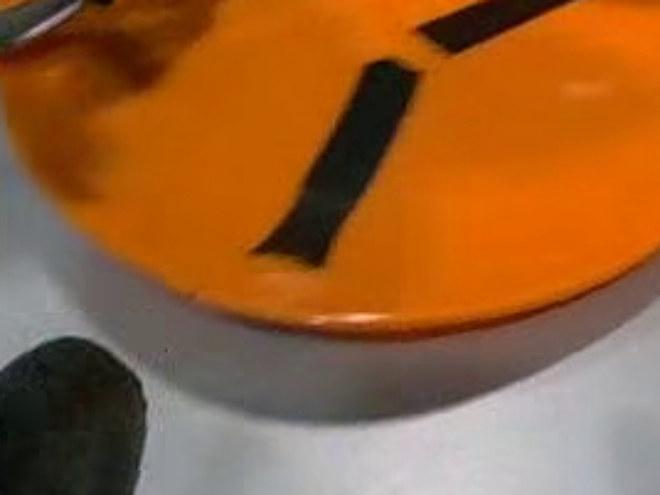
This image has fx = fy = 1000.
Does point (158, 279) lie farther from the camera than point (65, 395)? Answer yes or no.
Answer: Yes
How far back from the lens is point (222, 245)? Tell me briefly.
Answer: 23.9cm or so.
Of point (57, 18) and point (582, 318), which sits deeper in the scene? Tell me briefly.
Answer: point (57, 18)
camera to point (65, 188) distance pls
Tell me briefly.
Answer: Around 24.4cm.
